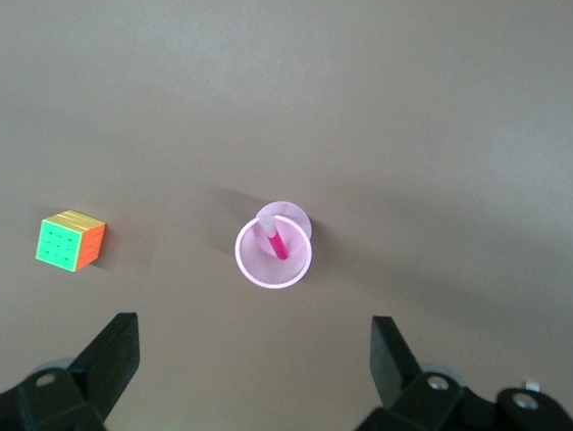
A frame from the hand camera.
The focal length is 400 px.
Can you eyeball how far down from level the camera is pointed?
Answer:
75°
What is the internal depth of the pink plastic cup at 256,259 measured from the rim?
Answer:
9 cm
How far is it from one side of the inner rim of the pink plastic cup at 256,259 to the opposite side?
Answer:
8 cm
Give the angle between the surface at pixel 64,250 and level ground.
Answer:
1°
